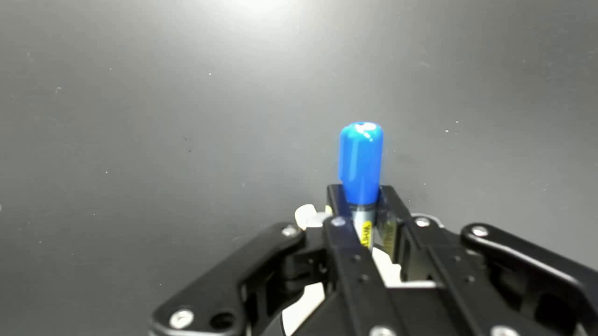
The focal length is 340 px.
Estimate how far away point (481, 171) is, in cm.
31.6
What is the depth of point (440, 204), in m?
0.32
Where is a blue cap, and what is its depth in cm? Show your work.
Location: (362, 136)
Edges: (358, 204), (362, 122)
Size in pixels = √((362 − 358)² + (204 − 122)²) = 82 px
Physical size ≈ 3.9 cm
Distance from the camera = focal length × physical size / size in pixels = 340 × 3.9 / 82 = 16.2 cm
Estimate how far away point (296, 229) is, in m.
0.12
